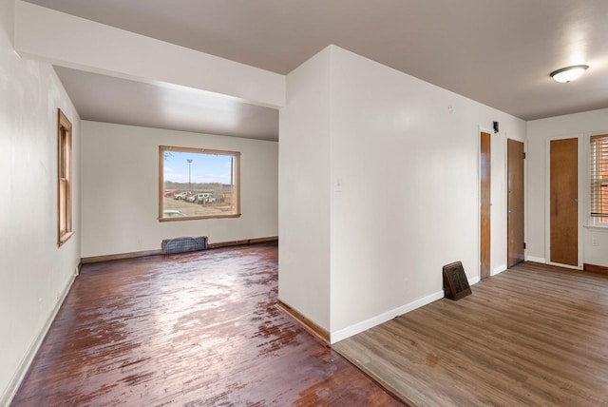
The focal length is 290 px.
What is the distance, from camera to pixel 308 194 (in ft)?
8.96

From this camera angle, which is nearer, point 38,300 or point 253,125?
point 38,300

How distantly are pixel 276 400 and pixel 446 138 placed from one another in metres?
3.29

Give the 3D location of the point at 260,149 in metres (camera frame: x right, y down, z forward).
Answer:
(-1.09, -1.36, 7.25)

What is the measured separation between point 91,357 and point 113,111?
3757 mm

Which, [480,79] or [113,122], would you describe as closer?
[480,79]

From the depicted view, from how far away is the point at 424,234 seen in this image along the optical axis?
325 cm

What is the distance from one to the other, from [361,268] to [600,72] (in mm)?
3317

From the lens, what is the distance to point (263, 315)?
3049 mm

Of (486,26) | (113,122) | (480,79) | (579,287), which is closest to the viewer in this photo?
(486,26)

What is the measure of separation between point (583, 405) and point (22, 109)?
4.23 metres

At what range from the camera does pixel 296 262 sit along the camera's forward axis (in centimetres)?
293

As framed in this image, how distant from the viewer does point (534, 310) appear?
313cm

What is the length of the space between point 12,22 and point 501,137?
5652 millimetres

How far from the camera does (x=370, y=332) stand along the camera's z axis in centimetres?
268

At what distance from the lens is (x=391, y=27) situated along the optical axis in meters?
2.17

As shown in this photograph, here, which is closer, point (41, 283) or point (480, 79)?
point (41, 283)

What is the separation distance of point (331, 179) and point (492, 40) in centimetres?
177

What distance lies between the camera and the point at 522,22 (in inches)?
83.9

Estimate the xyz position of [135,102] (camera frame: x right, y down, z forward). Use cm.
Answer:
(-238, -143, 404)

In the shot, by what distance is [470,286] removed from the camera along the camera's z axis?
3.88 m

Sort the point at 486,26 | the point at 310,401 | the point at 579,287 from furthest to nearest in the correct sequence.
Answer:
the point at 579,287, the point at 486,26, the point at 310,401

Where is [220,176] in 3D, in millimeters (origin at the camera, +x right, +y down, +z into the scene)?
(-1959, -638, 6750)
